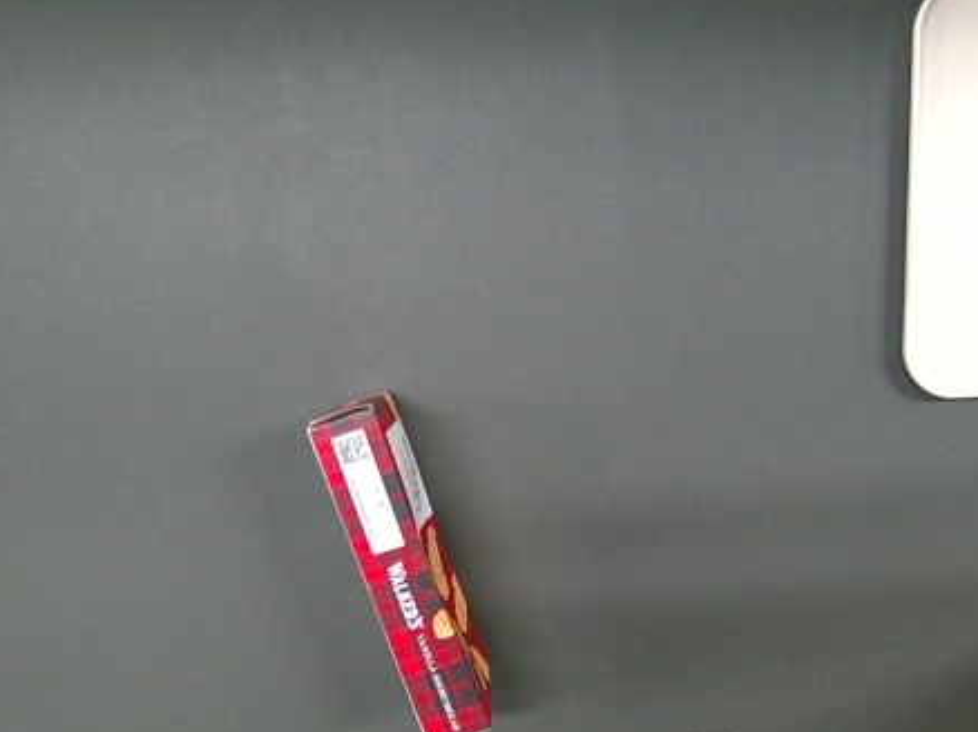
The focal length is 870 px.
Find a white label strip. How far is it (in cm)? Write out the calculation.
Pixel: (353, 456)
Edge pixels: (347, 434), (389, 549)
Size in the image = √((389 - 347)² + (549 - 434)²) = 122 px
Real size ≈ 7.3 cm
Depth = focal length · real size / size in the image = 870 · 7.3 / 122 = 52.1 cm
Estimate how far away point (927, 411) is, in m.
0.59
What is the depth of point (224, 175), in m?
0.56
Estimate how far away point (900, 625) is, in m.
0.62
